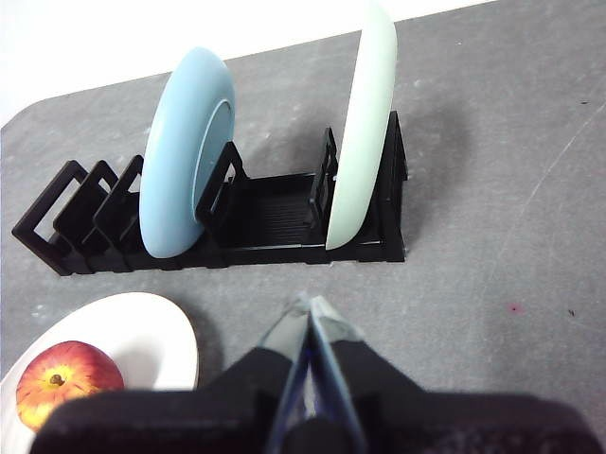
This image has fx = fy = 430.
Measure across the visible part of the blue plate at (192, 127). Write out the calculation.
True size ≈ 18.4 cm
Edge pixels: (154, 257), (215, 55)
Size in the image = √((215 - 154)² + (257 - 55)²) = 211 px
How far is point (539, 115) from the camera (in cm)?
45.2
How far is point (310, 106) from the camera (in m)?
0.60
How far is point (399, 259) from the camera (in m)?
0.38
